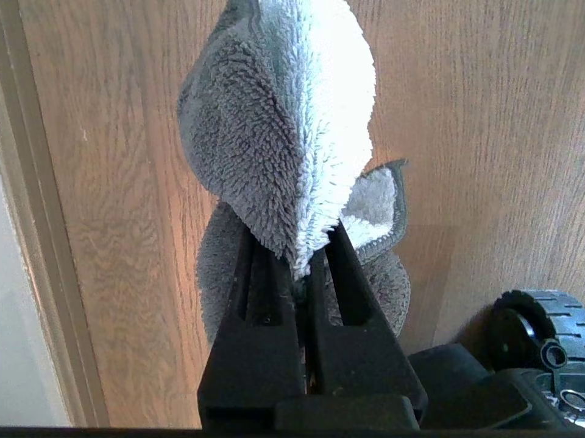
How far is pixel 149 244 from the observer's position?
499 mm

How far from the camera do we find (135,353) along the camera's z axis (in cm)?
56.7

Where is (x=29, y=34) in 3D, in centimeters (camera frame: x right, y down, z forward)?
(-27.3, -19.2, 38.9)

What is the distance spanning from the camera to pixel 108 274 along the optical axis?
1.674ft

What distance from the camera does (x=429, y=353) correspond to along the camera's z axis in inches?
21.24

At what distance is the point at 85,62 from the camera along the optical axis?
40.7cm

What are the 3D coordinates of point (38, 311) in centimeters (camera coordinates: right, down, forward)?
(-30.3, 11.1, 44.4)

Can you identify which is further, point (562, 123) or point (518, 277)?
point (518, 277)

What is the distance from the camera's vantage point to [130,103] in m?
0.428

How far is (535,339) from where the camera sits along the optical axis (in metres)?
0.468

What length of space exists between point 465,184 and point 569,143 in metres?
0.119

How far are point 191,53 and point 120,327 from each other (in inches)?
15.10

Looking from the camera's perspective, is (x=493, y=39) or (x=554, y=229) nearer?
(x=493, y=39)

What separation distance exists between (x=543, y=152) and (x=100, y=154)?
51.6 cm

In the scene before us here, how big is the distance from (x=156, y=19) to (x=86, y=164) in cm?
18.2

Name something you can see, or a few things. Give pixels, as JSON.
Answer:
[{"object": "cloth", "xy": [280, 121]}]

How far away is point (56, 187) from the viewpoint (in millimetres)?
455

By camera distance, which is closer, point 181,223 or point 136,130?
point 136,130
